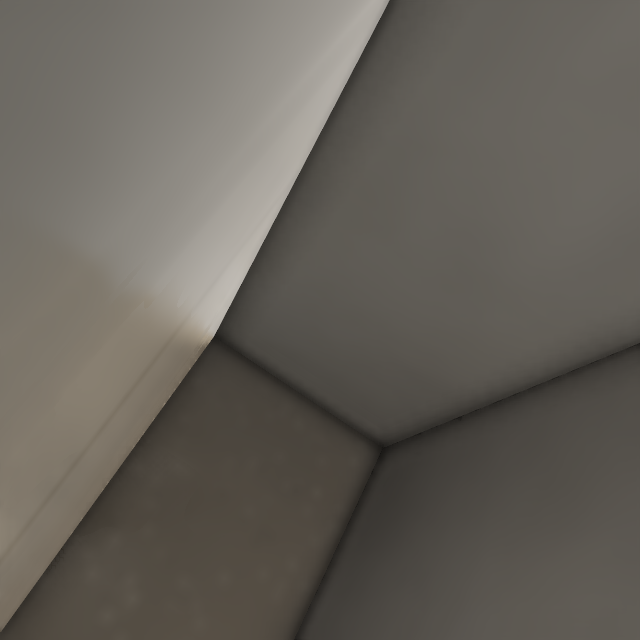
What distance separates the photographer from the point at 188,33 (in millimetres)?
111

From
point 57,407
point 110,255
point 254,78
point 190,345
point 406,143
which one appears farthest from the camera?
point 190,345

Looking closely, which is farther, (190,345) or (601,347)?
(190,345)

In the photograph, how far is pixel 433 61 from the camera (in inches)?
13.81

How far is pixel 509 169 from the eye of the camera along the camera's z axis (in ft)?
1.260

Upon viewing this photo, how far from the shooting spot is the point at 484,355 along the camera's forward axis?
21.90 inches

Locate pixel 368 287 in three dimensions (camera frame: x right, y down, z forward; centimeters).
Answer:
(4.8, -3.2, 56.0)

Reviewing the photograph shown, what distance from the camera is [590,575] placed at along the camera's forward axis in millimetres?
352

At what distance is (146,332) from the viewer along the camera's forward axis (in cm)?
27.9

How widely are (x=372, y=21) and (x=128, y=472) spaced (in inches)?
23.53

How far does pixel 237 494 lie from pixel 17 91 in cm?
72.8

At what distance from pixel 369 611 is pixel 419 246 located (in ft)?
1.225

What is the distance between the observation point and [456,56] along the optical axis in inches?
13.45

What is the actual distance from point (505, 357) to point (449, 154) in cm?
22.8

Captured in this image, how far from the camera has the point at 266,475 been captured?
77.3 cm

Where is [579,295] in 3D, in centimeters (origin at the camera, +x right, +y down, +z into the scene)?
(20.1, -1.9, 44.1)

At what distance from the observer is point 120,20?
86mm

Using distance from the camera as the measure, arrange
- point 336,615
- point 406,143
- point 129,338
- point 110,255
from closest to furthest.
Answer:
point 110,255 → point 129,338 → point 406,143 → point 336,615

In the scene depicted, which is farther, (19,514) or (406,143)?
(406,143)

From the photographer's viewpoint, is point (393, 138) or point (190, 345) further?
point (190, 345)

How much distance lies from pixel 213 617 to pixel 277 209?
1.644 feet

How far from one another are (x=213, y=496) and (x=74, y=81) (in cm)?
71.3

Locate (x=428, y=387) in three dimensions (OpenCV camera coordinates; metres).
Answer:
(0.125, 0.078, 0.652)
